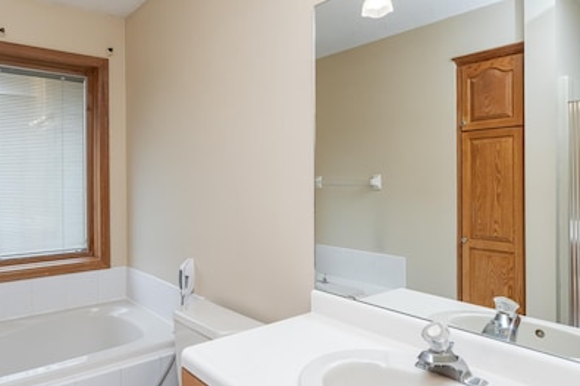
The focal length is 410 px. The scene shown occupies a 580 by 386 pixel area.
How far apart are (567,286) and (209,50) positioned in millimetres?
1641

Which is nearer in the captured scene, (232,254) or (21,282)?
(232,254)

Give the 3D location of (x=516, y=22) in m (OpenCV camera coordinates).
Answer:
(0.54, -0.42, 1.08)

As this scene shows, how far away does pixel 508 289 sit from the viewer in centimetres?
110

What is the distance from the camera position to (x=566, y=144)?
1.00 metres

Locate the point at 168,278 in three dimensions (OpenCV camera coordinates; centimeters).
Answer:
(-72, 50, 233)

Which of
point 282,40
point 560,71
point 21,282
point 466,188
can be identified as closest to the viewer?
point 560,71

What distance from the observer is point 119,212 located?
2734mm

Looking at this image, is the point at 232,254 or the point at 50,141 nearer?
the point at 232,254

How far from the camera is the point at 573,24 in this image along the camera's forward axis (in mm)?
986

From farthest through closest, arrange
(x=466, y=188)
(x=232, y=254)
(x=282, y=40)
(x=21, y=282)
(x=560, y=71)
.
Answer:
(x=21, y=282) → (x=232, y=254) → (x=282, y=40) → (x=466, y=188) → (x=560, y=71)

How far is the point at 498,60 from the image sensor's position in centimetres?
110

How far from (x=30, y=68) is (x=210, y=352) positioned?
233 centimetres

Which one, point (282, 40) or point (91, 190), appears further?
point (91, 190)

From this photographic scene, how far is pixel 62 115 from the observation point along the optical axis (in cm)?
259

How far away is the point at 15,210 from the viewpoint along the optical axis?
2398mm

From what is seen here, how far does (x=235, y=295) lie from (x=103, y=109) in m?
1.65

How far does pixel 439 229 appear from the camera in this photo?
125cm

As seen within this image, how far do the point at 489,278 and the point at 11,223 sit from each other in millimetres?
2581

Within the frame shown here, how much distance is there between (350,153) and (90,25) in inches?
83.8

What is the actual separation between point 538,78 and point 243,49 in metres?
1.11

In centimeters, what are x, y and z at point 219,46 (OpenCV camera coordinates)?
(-34, -69, 188)

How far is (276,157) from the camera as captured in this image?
164 cm
